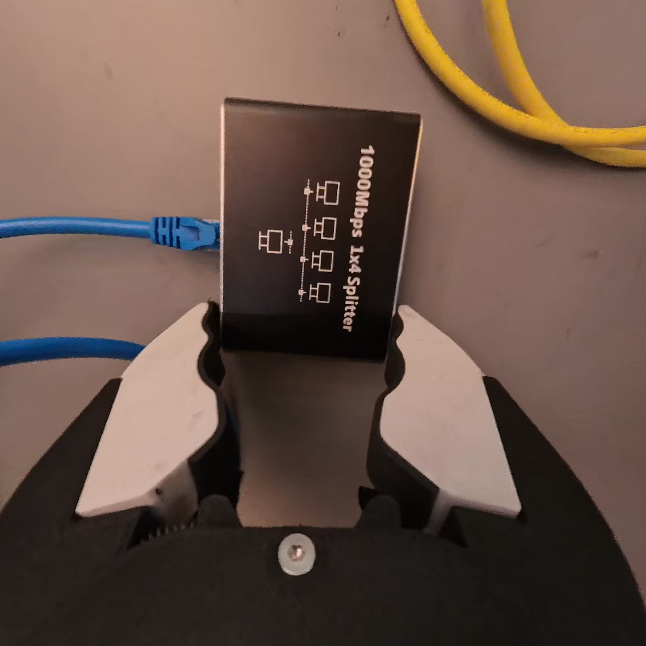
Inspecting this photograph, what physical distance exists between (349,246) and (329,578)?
3.48 inches

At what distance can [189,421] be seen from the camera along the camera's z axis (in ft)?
0.245

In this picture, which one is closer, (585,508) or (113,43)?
(585,508)

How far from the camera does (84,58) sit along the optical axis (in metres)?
0.115

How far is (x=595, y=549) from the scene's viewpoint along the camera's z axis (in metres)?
0.056

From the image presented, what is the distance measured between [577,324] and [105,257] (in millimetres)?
208

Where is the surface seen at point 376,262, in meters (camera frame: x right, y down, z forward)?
(0.018, -0.021, 0.111)

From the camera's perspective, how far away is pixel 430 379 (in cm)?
8.9

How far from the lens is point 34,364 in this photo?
0.143m

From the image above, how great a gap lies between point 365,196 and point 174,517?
99 millimetres

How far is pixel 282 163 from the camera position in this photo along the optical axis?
100mm

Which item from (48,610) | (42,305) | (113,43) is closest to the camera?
(48,610)

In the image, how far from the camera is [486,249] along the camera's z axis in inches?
5.55

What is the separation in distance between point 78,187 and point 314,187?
0.323 feet

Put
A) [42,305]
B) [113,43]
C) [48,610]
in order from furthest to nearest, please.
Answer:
[42,305] > [113,43] > [48,610]

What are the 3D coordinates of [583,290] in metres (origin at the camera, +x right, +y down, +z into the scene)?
(0.113, -0.015, 0.148)

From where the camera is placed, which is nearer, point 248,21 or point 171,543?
point 171,543

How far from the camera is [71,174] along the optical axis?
0.124 meters

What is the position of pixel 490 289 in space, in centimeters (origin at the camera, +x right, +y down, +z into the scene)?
(7.2, -1.5, 14.6)

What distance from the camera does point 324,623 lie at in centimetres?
4.3

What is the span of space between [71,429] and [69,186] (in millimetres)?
105

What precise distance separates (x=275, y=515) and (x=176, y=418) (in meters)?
0.125
